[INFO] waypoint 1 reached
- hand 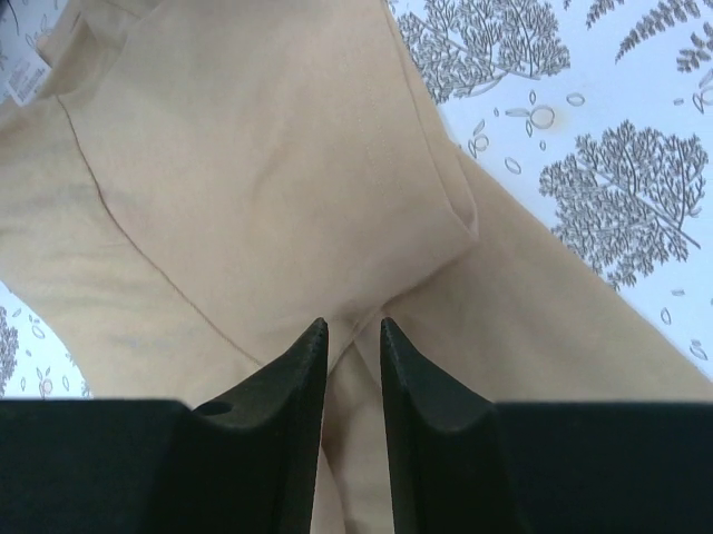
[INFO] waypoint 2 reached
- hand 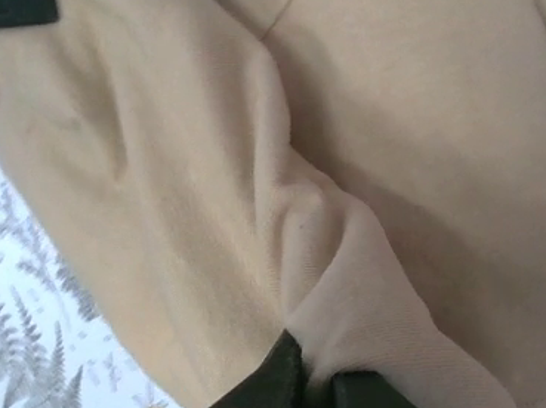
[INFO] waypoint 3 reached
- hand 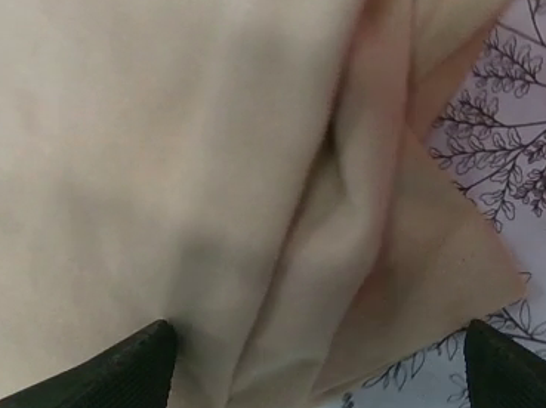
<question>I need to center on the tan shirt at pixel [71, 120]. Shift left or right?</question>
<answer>left</answer>
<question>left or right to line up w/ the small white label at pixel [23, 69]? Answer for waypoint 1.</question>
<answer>left</answer>
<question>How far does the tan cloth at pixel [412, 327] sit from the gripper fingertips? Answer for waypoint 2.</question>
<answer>1.4 inches</answer>
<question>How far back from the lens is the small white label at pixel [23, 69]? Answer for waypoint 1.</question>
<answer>10.5 inches</answer>
